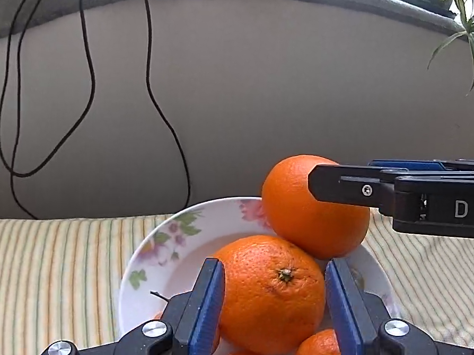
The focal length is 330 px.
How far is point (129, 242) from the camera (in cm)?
23.5
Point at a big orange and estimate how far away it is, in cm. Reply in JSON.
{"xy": [327, 229], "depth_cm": 19.6}
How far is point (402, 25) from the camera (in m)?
0.379
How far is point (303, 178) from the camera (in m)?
0.200
